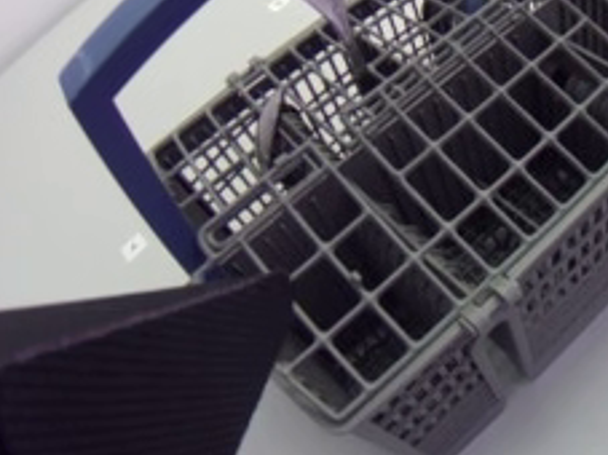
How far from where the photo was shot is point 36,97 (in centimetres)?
56.3

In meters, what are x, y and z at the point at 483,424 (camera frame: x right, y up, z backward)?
(0.075, -0.090, -0.253)

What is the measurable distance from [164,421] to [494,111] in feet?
0.557

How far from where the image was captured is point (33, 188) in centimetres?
48.4

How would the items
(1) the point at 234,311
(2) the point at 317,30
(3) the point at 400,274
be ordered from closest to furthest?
(1) the point at 234,311 < (3) the point at 400,274 < (2) the point at 317,30

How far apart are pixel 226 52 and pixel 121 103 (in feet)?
0.334

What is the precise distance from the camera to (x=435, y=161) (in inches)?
8.09

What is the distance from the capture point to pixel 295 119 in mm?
227

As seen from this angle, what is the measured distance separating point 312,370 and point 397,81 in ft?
0.359

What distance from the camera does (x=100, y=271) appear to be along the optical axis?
40.3cm

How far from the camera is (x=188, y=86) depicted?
469 millimetres

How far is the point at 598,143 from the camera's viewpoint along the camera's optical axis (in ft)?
0.587

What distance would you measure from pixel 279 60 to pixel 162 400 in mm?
197

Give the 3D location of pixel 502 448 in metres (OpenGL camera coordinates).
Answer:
(0.082, -0.102, -0.251)

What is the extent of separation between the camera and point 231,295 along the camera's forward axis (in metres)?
0.092

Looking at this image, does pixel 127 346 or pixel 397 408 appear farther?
pixel 397 408

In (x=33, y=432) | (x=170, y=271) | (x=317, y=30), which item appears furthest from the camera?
(x=170, y=271)

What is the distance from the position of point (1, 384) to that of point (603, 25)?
0.246 metres

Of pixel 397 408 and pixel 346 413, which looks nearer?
pixel 346 413

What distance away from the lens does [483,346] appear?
0.191 metres

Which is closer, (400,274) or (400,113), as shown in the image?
(400,274)

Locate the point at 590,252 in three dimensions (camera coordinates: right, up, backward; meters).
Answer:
(0.102, -0.011, -0.202)

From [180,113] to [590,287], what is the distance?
12.97 inches
